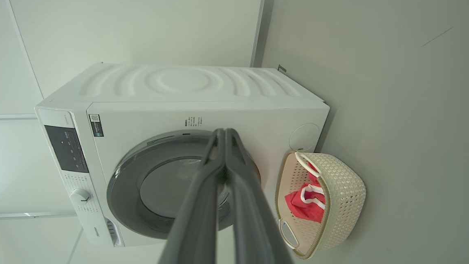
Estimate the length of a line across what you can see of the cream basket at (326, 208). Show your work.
Actual size ≈ 25.7 cm
Opposite edges: (275, 198), (358, 215)
Size in pixels = √((358 - 275)² + (215 - 198)²) = 85 px
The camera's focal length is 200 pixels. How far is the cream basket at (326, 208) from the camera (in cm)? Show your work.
Depth = focal length × actual size / size in pixels = 200 × 25.7 / 85 = 60.5 cm
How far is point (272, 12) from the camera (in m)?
1.08
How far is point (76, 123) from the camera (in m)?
0.51
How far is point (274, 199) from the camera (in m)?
0.72
